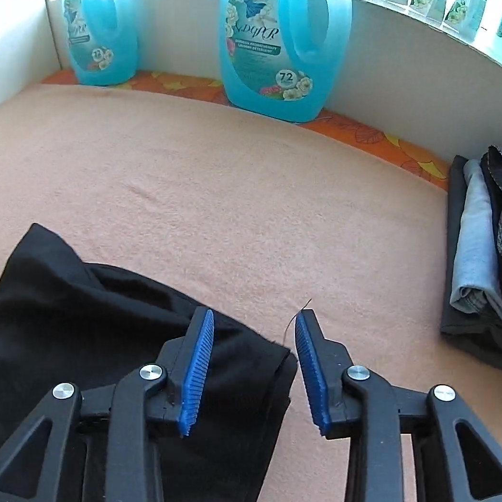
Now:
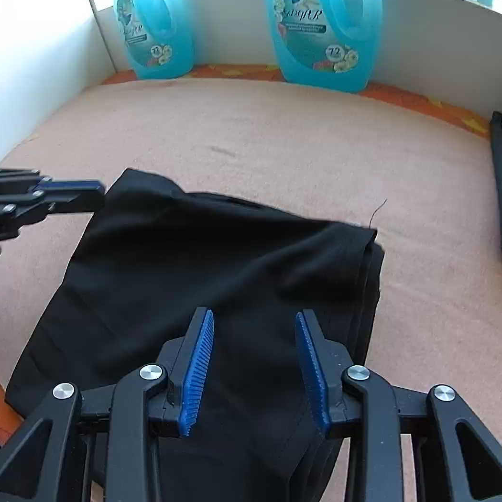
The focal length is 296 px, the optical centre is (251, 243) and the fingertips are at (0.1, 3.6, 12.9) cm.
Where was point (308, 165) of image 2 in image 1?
[233, 222]
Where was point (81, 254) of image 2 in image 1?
out of view
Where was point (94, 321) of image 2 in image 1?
[10, 390]
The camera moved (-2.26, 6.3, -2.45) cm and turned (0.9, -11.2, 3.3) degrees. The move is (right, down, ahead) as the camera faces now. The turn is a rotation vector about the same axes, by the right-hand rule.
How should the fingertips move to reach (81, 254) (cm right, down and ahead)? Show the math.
In image 1: out of view, so can't triangulate
Depth by eye: about 22.8 cm
Right of the camera: about -14.9 cm
Down from the camera: about 1.0 cm
Offset = (right, down, depth) - fingertips = (-14.9, 1.0, 22.8) - (0.1, 3.6, 12.9) = (-15.0, -2.6, 9.9) cm
Between the fingers? no
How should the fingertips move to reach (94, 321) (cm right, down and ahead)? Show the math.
In image 1: (10, 390)
Lens distortion: too large to triangulate
Depth by eye: about 19.8 cm
Right of the camera: about -12.0 cm
Down from the camera: about 6.0 cm
Offset = (right, down, depth) - fingertips = (-12.0, 6.0, 19.8) - (0.1, 3.6, 12.9) = (-12.1, 2.4, 6.9) cm
Between the fingers? no
